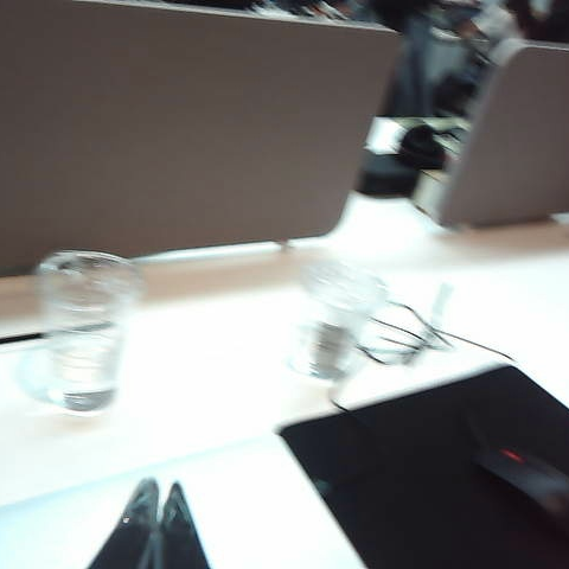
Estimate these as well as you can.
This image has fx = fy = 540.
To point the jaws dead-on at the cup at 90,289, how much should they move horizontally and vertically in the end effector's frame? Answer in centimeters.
10.4 to the left, 15.3 down
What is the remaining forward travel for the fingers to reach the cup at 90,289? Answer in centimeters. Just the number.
34.6
